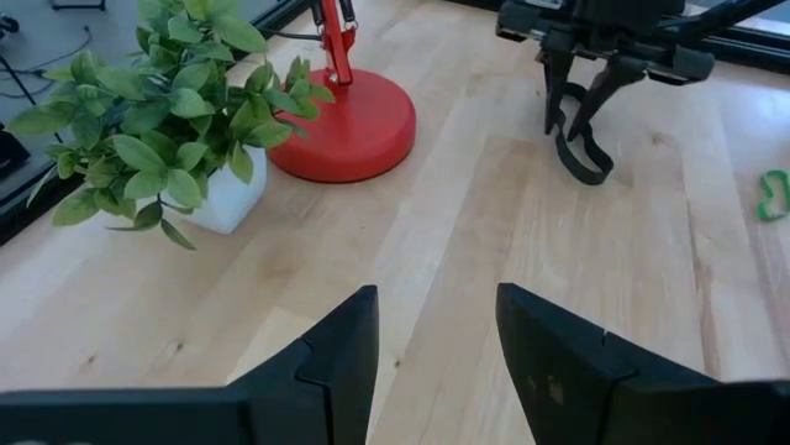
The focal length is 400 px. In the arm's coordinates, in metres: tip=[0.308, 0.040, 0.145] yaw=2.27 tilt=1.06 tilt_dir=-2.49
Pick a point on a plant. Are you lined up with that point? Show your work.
Plant: pixel (163, 124)
Spot straight below the gripper: (393, 437)
Gap right in the image: about -0.134 m
Gap up in the image: about 0.126 m
Image right, in the arm's axes = (cos(yaw), sin(yaw)) = (cos(2.27), sin(2.27)) = (-0.644, 0.765)
Image up, in the arm's axes = (-sin(yaw), cos(yaw)) = (-0.765, -0.644)
Move = gap right * image right + gap up * image up = -0.134 * (-0.644, 0.765) + 0.126 * (-0.765, -0.644) = (-0.010, -0.184) m
New position = tip + move = (0.308, 0.040) + (-0.010, -0.184) = (0.298, -0.144) m
Length of the move = sqrt((-0.010)^2 + (-0.184)^2) = 0.184 m
Lined up (within 0.02 m)? 0.184 >= 0.02, so no
